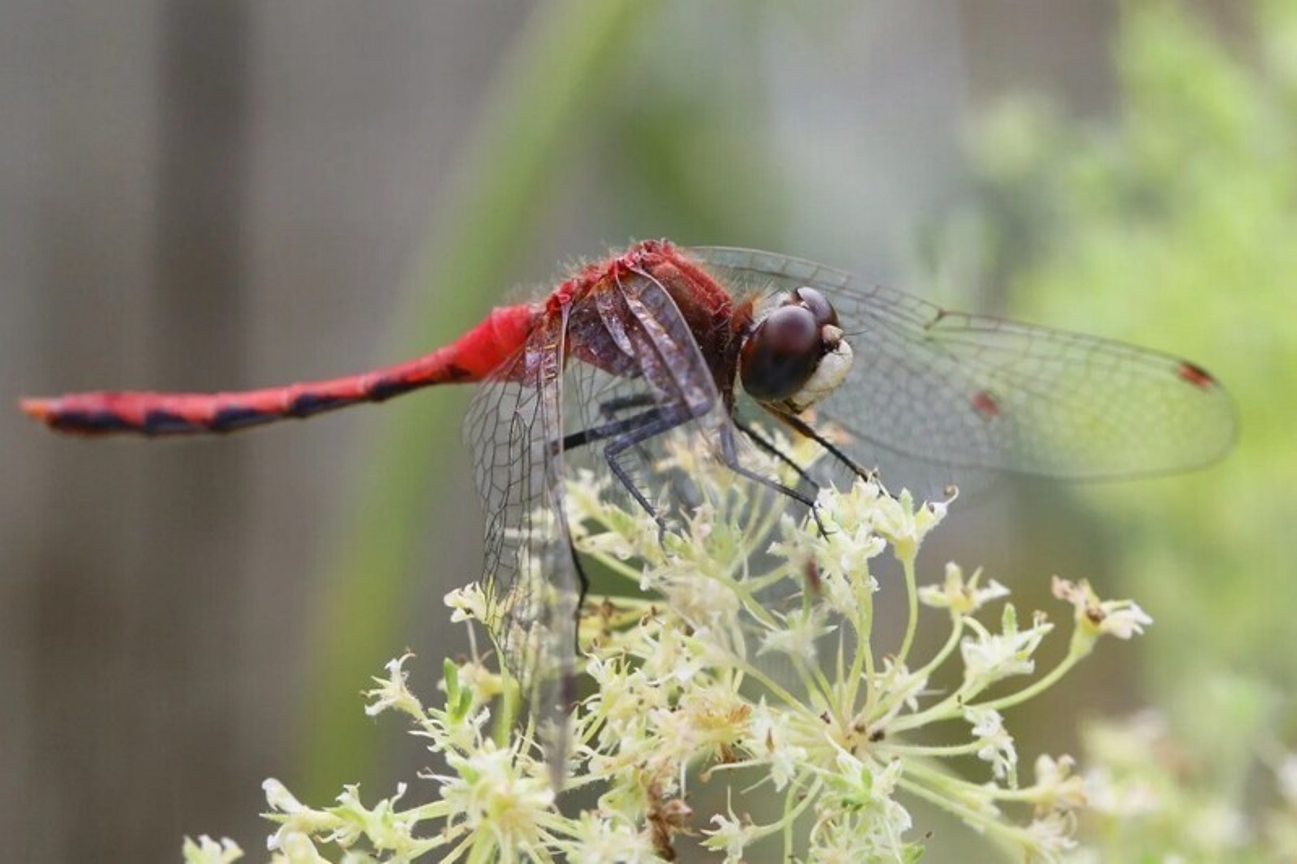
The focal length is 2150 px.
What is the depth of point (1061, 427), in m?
0.100
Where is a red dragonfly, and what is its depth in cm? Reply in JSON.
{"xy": [727, 378], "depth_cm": 9.1}
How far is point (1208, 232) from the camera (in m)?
0.111
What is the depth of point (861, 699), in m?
0.077
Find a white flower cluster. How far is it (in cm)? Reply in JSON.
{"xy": [731, 702], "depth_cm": 7.3}
